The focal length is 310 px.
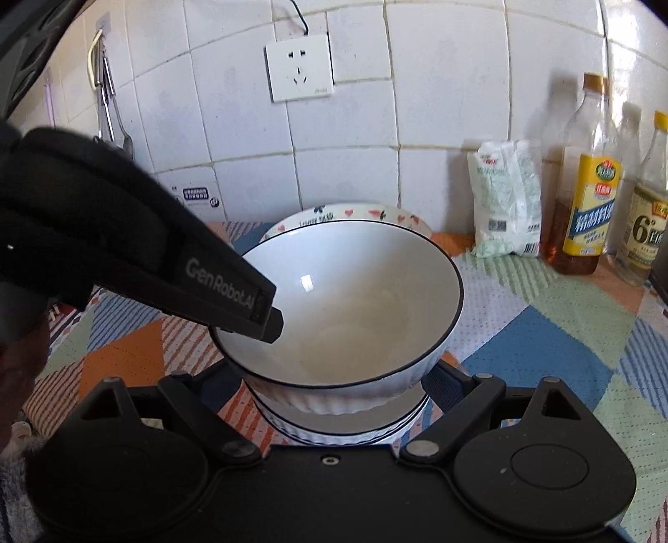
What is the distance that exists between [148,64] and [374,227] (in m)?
0.55

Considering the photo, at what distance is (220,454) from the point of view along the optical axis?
54 mm

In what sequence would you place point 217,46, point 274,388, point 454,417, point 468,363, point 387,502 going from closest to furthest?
point 387,502 < point 454,417 < point 274,388 < point 468,363 < point 217,46

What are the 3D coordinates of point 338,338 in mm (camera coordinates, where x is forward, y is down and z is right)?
(154, 25, 5)

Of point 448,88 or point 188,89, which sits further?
point 188,89

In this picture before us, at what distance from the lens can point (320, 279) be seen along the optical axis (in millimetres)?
172

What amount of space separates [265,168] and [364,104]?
186mm

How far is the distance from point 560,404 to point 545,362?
0.21 m

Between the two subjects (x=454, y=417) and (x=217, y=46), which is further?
(x=217, y=46)

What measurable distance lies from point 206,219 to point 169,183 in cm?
11.0

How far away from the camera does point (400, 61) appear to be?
306mm

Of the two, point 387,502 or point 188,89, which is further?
point 188,89

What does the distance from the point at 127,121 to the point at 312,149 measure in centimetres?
40.2

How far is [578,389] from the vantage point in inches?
7.78

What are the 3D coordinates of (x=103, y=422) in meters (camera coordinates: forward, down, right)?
(0.054, 0.032, -0.054)

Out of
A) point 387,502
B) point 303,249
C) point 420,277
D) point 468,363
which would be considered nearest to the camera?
point 387,502

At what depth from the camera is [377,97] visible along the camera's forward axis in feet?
1.13

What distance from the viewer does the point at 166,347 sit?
30.6cm

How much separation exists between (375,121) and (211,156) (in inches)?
11.03

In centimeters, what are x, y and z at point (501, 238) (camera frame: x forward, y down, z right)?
(34.3, -6.3, 21.7)

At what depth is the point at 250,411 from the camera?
0.24m

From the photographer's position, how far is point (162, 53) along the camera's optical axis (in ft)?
1.17

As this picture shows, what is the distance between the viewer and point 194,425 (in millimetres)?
63
